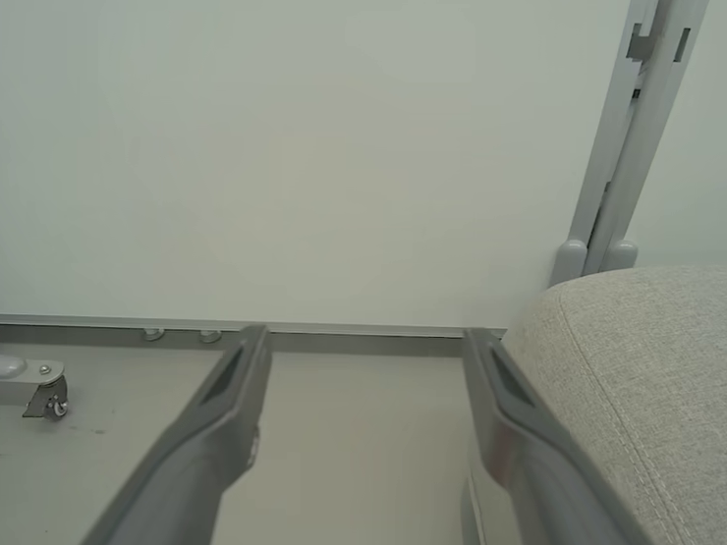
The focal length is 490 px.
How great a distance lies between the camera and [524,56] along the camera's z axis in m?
0.559

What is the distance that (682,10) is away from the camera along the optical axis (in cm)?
53.1

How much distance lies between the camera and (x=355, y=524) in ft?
1.813

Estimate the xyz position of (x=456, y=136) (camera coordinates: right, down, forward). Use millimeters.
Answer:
(113, -165, 605)

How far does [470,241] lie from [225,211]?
1.114ft

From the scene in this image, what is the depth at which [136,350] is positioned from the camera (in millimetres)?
813

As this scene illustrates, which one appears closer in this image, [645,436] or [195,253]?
[645,436]

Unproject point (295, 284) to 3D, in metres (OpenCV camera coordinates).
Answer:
(-0.103, 0.019, 0.720)

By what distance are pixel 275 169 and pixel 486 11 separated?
11.94 inches

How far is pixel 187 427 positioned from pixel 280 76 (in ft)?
1.837

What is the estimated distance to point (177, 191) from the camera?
2.125 ft

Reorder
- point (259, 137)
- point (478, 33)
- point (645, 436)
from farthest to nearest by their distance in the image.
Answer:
point (259, 137) → point (478, 33) → point (645, 436)

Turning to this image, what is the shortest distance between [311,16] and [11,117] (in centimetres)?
40.4

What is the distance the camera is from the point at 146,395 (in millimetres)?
724

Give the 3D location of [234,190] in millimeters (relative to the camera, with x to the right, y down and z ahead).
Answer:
(-173, -109, 645)

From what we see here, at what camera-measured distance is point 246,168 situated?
63.0 centimetres

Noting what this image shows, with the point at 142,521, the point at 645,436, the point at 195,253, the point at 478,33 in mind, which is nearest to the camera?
the point at 142,521

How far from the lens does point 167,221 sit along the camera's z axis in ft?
2.202

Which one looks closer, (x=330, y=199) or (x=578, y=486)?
(x=578, y=486)

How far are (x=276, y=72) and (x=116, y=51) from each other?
18.8 centimetres

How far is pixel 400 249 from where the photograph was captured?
2.250 feet

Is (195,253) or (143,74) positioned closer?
(143,74)

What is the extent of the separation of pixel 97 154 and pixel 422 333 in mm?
526
